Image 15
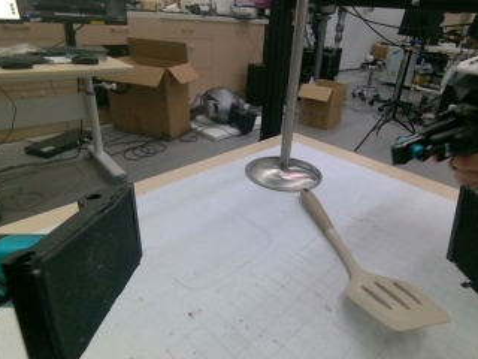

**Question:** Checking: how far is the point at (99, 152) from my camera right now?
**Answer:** 2.065 m

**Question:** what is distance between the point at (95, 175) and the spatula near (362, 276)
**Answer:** 1.850 m

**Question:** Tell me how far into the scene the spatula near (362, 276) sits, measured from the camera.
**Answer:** 0.376 m

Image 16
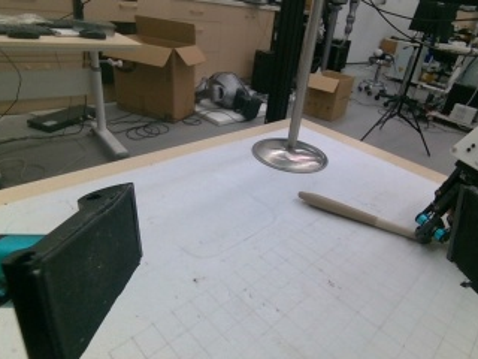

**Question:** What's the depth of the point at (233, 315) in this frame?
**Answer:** 0.307 m

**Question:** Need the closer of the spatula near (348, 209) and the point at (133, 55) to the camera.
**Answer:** the spatula near (348, 209)

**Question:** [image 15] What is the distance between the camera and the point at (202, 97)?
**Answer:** 2.887 m

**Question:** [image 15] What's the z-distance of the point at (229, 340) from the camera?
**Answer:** 0.311 m

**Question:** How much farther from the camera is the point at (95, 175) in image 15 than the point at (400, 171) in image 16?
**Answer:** 1.316 m

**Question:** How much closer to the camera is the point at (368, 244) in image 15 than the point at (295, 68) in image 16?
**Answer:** 1.283 m

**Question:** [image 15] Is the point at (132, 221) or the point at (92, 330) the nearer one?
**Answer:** the point at (92, 330)

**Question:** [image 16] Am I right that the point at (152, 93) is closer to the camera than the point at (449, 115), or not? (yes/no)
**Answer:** yes

